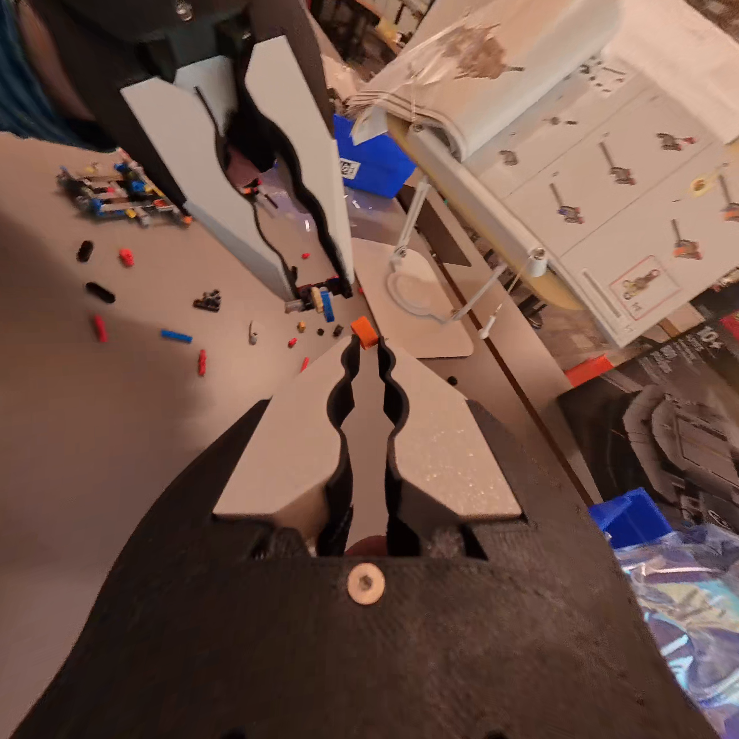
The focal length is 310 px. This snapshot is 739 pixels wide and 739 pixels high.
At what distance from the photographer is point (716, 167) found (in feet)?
0.95

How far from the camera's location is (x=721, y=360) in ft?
1.16

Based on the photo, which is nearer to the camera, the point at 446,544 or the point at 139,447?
the point at 446,544

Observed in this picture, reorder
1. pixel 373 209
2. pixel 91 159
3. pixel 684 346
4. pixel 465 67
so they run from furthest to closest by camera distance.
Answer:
pixel 373 209, pixel 684 346, pixel 91 159, pixel 465 67

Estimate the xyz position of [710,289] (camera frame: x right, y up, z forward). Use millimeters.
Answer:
(2502, 586, 2273)

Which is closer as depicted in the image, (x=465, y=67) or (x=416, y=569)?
(x=416, y=569)

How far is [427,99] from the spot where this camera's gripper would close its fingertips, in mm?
325

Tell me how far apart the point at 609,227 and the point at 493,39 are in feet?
0.74

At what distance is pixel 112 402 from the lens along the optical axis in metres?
0.23

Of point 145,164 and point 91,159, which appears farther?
point 91,159

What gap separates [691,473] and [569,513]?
451mm

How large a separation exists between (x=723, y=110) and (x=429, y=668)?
51.9 cm

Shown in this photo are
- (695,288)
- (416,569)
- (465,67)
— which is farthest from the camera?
(465,67)

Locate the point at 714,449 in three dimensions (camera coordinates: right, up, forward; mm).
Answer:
(384, -89, 345)

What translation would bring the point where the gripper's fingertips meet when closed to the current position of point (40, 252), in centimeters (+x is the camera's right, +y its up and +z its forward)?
(-27.8, 8.4, 10.9)

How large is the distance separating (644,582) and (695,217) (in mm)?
325

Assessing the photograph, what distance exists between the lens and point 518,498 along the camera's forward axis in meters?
0.07

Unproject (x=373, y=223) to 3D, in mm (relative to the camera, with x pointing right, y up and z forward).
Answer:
(8, 259, 552)

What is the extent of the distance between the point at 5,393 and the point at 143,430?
8.2 centimetres

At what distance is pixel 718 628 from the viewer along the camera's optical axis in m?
0.23

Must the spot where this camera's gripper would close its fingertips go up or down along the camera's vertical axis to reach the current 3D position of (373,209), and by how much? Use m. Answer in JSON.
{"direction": "up", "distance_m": 0.284}

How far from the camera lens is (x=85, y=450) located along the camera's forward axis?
20.7 cm

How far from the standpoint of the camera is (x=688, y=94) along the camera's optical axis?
306mm

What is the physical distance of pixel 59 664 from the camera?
0.16 meters

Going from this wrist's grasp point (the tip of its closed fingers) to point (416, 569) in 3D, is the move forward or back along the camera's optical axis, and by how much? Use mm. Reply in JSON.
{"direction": "back", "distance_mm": 101}

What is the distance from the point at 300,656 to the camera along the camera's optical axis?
0.04 m

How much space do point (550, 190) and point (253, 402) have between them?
35.5cm
